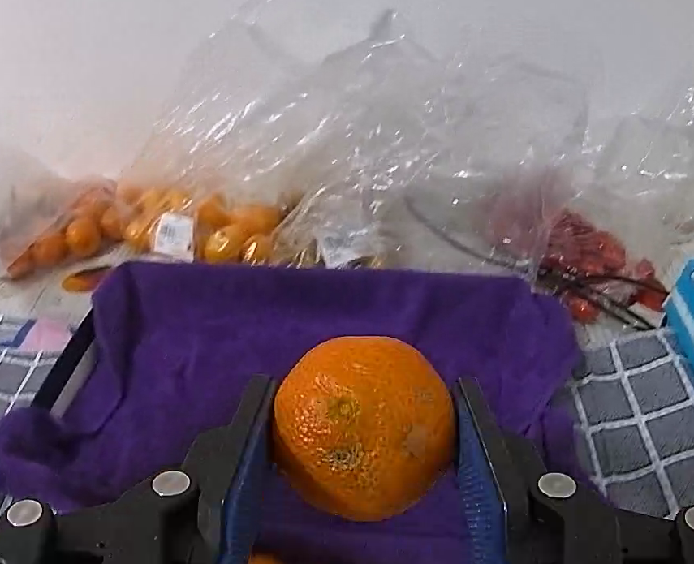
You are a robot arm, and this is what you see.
Give me the depth of the point at [381, 541].
(a) 8.4 inches (b) 4.0 inches (c) 17.5 inches (d) 36.5 inches
a

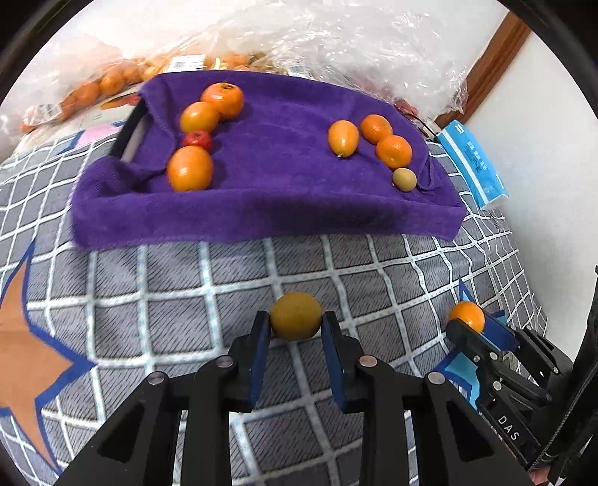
Give me the depth of the point at [418, 200].
(a) 8.6 inches (b) 5.5 inches (c) 13.4 inches (d) 21.1 inches
a

